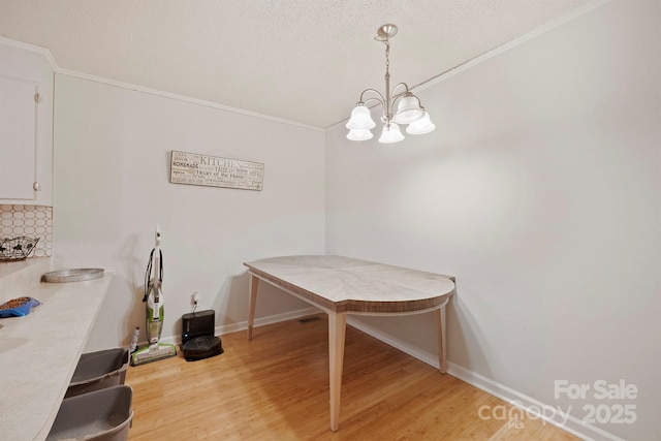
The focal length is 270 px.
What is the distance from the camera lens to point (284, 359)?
90.1 inches

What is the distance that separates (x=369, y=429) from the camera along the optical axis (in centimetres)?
154

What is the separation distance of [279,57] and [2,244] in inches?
93.4

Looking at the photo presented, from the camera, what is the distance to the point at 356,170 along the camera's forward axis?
10.1 feet

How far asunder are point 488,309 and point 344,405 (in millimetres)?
1166

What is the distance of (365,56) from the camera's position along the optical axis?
6.36 feet

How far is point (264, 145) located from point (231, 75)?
36.4 inches

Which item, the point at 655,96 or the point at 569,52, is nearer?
the point at 655,96

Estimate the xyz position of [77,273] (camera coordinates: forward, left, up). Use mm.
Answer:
(2090, 1943, -405)

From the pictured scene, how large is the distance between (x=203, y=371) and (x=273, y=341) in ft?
2.25

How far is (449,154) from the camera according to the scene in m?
2.12

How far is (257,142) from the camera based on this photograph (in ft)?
10.0

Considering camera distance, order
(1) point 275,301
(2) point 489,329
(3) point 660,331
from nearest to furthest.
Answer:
(3) point 660,331
(2) point 489,329
(1) point 275,301

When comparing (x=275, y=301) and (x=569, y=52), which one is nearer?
(x=569, y=52)

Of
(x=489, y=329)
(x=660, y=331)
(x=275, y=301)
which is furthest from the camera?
(x=275, y=301)

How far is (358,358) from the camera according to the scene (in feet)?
7.66

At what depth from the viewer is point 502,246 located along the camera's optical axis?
5.98 feet

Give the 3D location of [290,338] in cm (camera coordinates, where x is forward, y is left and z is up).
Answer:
(272, 40, -118)

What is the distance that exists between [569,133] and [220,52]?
2.27m

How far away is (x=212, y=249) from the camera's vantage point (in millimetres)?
2764

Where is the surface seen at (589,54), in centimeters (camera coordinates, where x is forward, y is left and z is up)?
(147, -140, 90)

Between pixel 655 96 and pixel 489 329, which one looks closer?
pixel 655 96

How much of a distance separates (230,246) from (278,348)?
113cm
